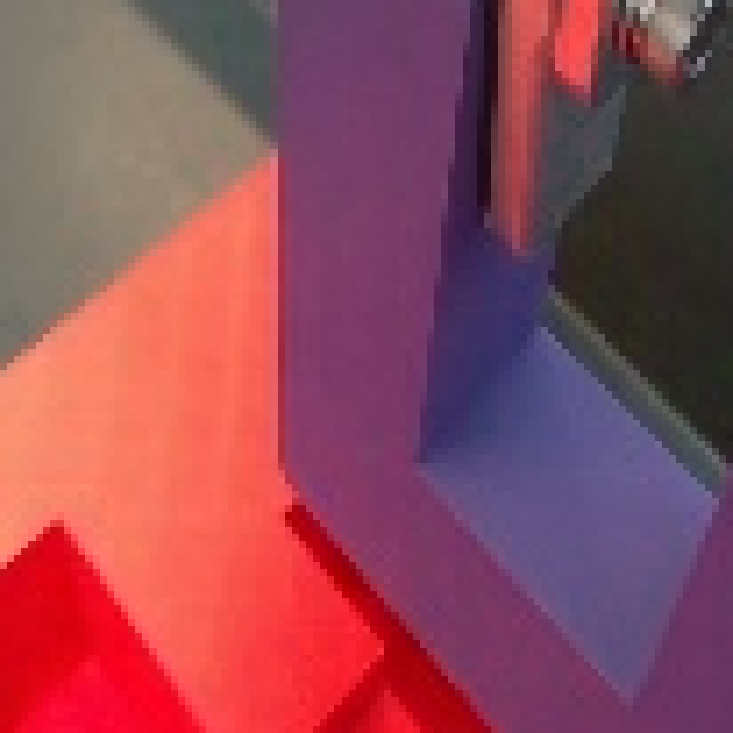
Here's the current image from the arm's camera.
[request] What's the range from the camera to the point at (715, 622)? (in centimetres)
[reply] 13.1
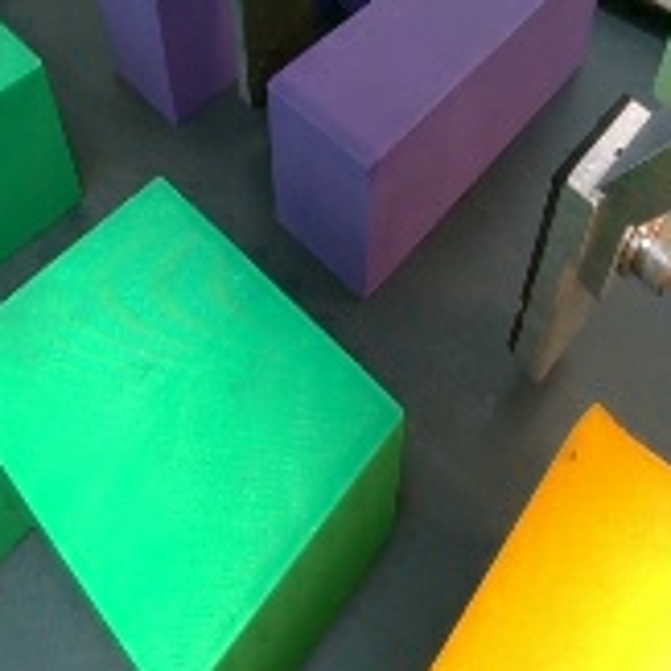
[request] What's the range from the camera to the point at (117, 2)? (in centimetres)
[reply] 16.9
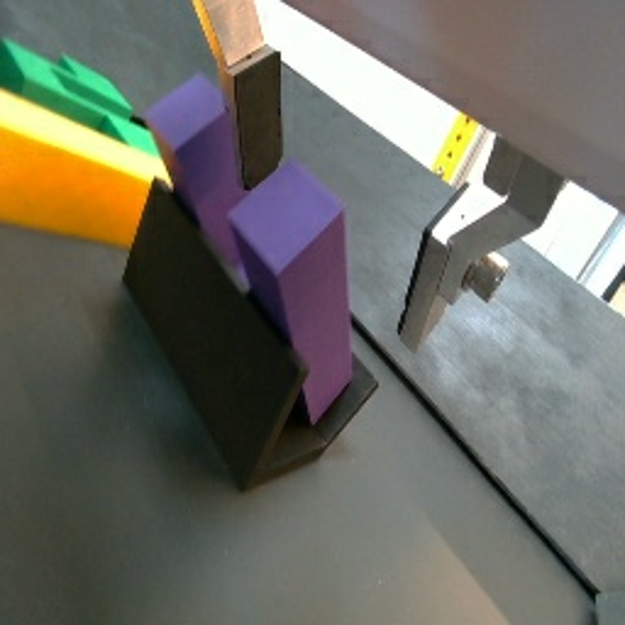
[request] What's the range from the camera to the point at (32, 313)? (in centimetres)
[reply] 15.7
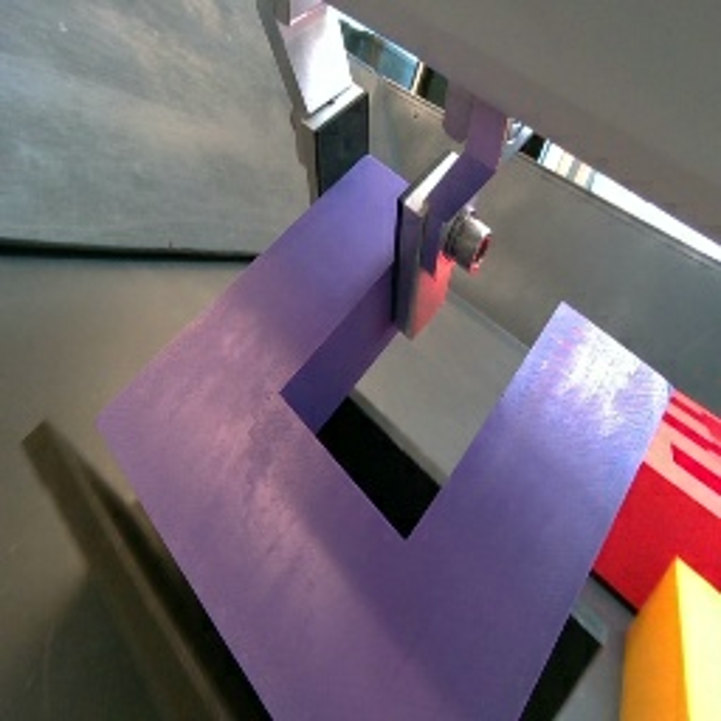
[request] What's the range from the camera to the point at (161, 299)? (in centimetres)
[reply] 25.0
